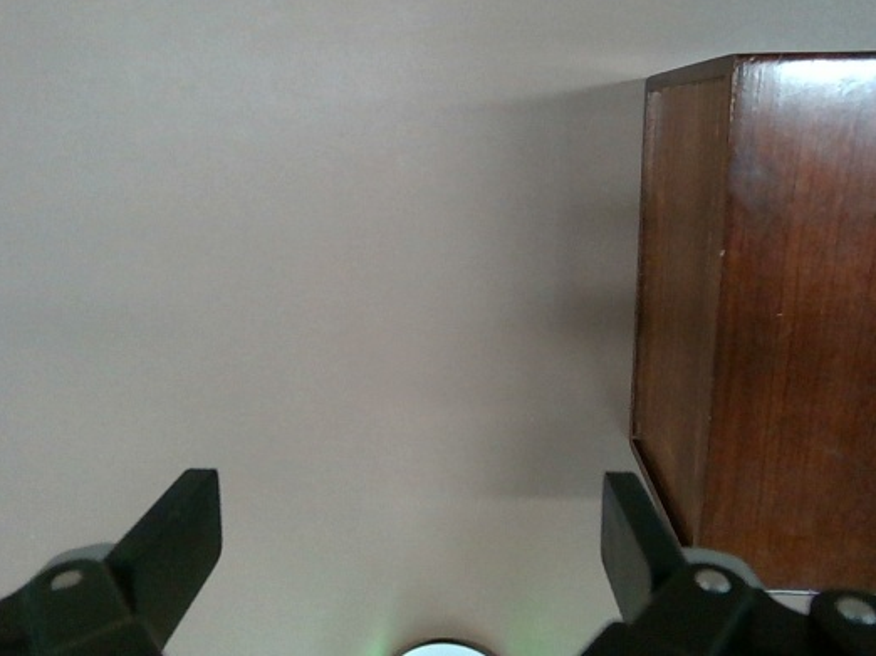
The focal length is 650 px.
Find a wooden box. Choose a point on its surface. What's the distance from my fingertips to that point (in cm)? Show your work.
Where the fingertips would meet: at (410, 506), depth ≈ 16.4 cm
Wooden box: at (809, 371), depth ≈ 39.5 cm
Forward = object depth - fingertip depth = 39.5 - 16.4 = 23.1 cm
Right of the fingertips ≈ 22.9 cm
Down from the fingertips ≈ 0.6 cm
Distance = sqrt(forward^2 + right^2 + down^2) = sqrt(23.1^2 + 22.9^2 + 0.6^2) = 32.5 cm
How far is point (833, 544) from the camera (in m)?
0.417
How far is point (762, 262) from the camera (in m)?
0.383
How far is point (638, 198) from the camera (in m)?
0.587
